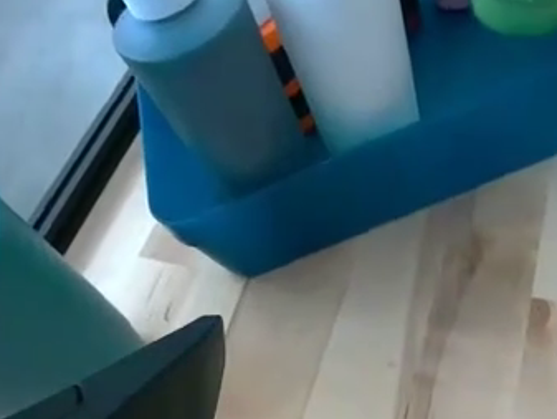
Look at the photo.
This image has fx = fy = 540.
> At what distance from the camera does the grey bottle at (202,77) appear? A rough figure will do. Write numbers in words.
nineteen centimetres
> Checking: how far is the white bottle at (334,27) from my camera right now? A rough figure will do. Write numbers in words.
twenty centimetres
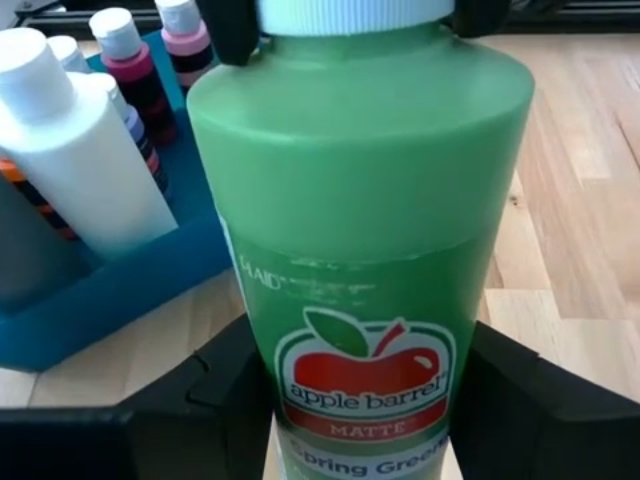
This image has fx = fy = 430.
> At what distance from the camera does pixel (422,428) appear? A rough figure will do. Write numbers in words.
eight centimetres
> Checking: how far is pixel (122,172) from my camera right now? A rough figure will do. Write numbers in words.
twenty centimetres
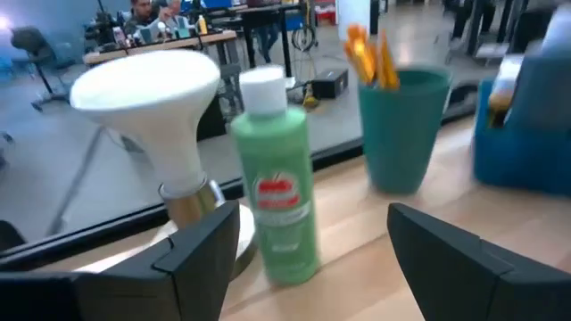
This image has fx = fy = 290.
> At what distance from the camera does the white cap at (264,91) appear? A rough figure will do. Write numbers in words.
sixteen centimetres
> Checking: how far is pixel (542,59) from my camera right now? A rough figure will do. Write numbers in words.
twenty-four centimetres
